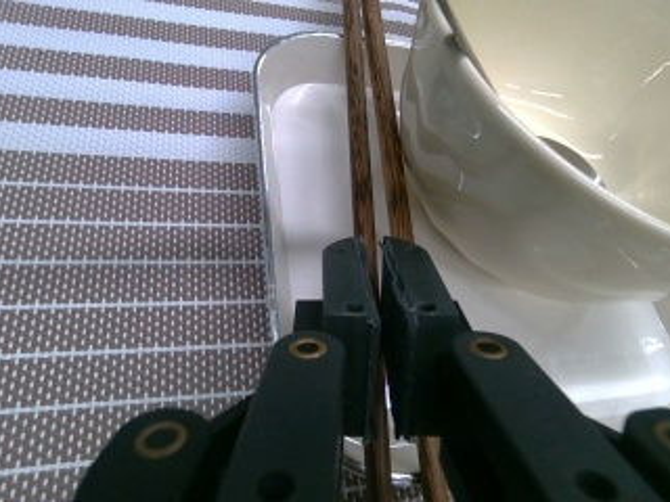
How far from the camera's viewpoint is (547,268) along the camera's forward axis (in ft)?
0.38

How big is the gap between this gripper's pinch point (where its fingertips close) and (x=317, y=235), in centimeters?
3.6

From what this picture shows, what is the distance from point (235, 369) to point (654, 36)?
6.88 inches

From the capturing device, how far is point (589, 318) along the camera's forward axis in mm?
156

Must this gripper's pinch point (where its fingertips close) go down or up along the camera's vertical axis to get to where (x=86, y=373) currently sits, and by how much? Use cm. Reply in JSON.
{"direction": "down", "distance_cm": 2.2}

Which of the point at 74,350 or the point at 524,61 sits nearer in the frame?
the point at 74,350

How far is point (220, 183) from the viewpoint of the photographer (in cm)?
14.6

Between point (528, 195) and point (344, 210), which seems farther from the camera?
point (344, 210)

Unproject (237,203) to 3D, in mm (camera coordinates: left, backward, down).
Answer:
(31, -144, -15)

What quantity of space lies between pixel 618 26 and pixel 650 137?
1.59 inches

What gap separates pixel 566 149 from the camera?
17.2 centimetres

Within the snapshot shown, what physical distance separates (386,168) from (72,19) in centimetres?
13.3

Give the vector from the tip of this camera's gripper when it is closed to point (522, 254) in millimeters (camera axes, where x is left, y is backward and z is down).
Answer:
(-40, -1, -7)

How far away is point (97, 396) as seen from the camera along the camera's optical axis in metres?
0.11

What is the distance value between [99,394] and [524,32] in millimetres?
172

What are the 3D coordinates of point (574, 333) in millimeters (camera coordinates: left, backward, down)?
(-79, -151, 27)

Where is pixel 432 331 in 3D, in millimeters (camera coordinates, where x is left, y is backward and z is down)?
(-16, -77, 14)

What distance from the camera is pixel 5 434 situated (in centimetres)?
9.9

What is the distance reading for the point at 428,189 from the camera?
0.421 feet

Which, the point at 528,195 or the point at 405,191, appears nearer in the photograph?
the point at 528,195

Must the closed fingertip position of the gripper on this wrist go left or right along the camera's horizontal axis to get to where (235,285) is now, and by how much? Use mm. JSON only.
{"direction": "left", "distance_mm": 36}

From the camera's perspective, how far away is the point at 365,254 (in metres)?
0.10

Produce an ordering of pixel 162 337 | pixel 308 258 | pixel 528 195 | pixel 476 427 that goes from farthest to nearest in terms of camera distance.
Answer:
1. pixel 308 258
2. pixel 162 337
3. pixel 528 195
4. pixel 476 427

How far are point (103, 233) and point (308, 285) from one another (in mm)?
61

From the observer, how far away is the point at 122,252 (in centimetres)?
12.6

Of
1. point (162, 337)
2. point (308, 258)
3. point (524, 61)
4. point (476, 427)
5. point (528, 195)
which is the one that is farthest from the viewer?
point (524, 61)

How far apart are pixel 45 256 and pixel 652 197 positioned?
196 mm
